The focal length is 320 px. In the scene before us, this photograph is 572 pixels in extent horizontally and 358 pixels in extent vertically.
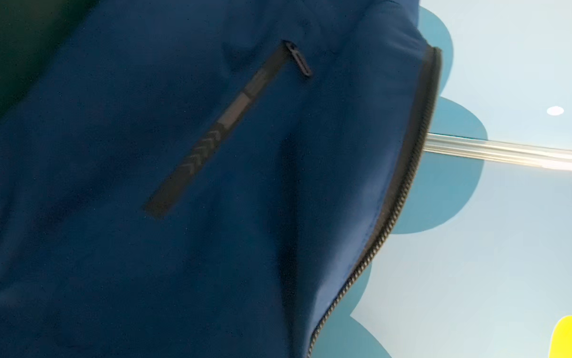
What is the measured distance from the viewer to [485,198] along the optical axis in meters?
0.722

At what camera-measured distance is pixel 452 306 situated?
2.237 ft

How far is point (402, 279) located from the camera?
2.388ft

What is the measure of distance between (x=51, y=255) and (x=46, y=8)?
0.346ft

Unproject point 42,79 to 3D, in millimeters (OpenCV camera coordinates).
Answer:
(-111, -42, 148)

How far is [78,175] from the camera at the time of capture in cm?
15.4

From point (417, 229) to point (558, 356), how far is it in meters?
0.339

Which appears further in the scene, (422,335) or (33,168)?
(422,335)

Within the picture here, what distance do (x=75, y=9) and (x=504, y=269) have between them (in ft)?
2.667

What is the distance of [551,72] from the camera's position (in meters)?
0.526

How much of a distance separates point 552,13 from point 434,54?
1.403 ft

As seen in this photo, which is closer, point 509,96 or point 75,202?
point 75,202

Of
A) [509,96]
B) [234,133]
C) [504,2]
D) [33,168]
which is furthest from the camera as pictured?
[509,96]

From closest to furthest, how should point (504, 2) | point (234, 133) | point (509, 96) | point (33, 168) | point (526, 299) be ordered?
point (33, 168) < point (234, 133) < point (504, 2) < point (509, 96) < point (526, 299)

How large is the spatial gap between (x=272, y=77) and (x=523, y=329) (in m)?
0.734

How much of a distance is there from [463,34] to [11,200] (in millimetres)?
607

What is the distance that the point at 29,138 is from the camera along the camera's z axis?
143 mm

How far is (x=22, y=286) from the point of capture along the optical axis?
0.135m

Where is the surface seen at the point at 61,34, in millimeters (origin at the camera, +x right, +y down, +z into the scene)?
(-108, -65, 158)

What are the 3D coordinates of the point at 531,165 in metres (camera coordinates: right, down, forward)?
(0.555, -0.028, 0.712)

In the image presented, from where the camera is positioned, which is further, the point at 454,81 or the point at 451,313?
the point at 451,313

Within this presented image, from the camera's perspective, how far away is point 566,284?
0.632 metres

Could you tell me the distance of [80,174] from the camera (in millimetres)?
154
